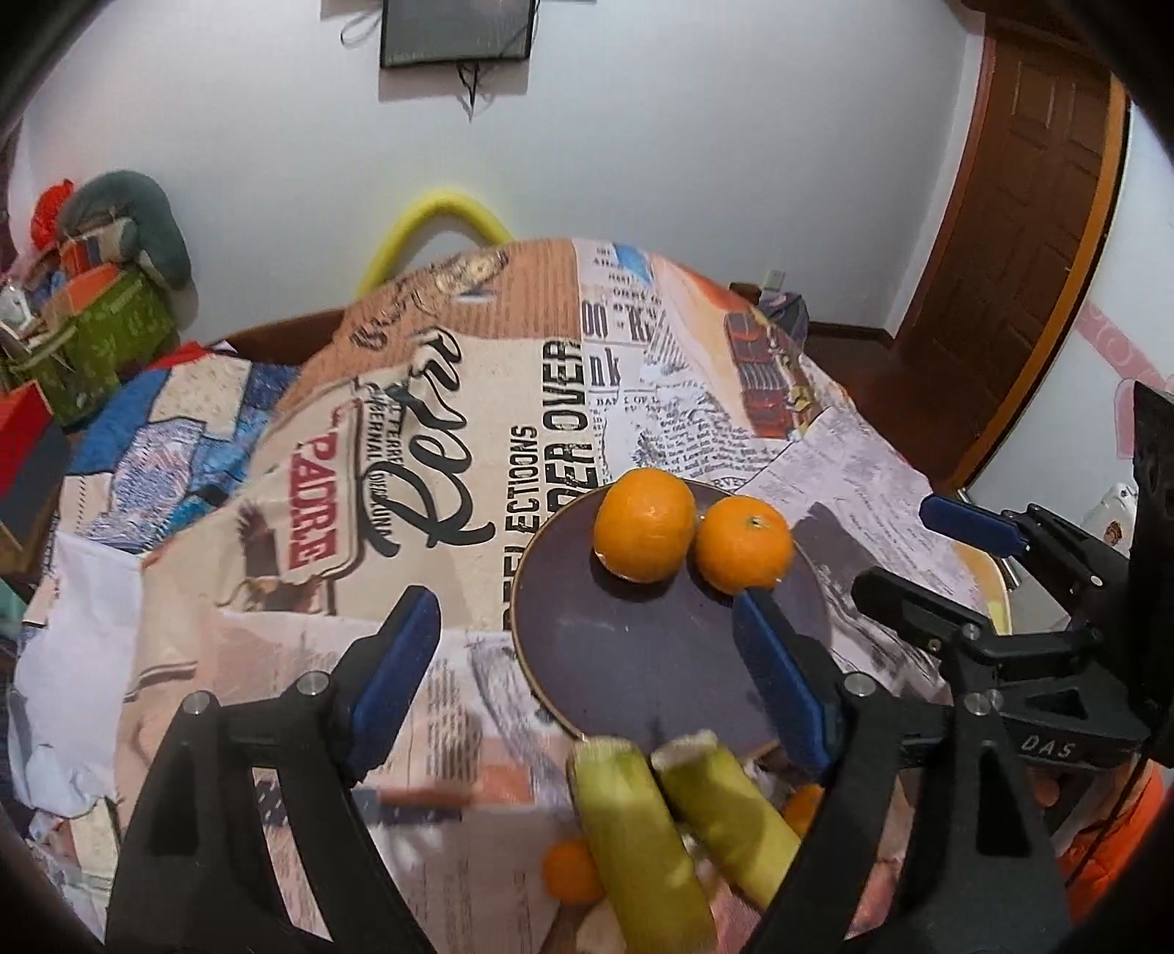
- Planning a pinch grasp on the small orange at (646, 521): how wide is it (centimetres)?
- roughly 5.4 cm
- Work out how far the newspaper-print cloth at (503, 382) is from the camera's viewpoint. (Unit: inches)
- roughly 16.9 in
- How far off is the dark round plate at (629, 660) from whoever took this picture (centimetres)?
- roughly 23.7 cm
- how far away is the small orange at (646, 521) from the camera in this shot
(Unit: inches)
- roughly 9.2 in
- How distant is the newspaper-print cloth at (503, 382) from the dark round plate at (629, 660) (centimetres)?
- roughly 29.3 cm
